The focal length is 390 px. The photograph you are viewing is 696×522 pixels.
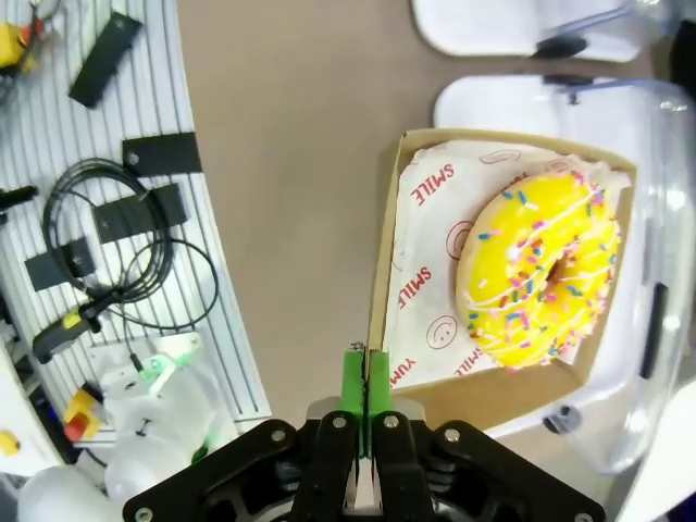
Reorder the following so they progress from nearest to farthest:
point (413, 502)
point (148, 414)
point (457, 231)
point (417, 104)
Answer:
point (413, 502), point (457, 231), point (417, 104), point (148, 414)

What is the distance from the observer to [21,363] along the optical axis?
564 mm

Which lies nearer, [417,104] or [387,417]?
[387,417]

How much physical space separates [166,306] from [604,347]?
26.62 inches

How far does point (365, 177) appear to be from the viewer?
1.316 feet

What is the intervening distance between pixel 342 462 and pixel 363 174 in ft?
1.137

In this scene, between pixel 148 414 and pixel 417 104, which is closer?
pixel 417 104

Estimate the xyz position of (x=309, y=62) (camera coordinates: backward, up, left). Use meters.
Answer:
(-0.360, 0.210, 0.040)

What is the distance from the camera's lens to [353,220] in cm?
41.4

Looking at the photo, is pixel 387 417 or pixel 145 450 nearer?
pixel 387 417

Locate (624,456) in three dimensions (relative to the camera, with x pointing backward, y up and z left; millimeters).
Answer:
(-327, -206, -307)

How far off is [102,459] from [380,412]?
0.849 metres

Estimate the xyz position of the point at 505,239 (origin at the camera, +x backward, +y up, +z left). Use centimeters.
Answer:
(-14.0, 1.2, -5.8)

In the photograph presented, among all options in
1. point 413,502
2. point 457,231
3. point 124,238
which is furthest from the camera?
point 124,238

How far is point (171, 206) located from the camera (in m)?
0.523

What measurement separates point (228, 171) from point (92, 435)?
57.5cm

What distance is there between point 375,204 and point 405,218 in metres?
0.267

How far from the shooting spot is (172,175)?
510 mm

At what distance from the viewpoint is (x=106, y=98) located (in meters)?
0.472

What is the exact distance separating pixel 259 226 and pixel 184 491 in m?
0.352

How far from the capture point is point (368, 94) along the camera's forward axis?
0.374m

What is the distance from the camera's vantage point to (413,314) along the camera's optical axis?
6.59 inches

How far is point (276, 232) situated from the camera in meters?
0.412
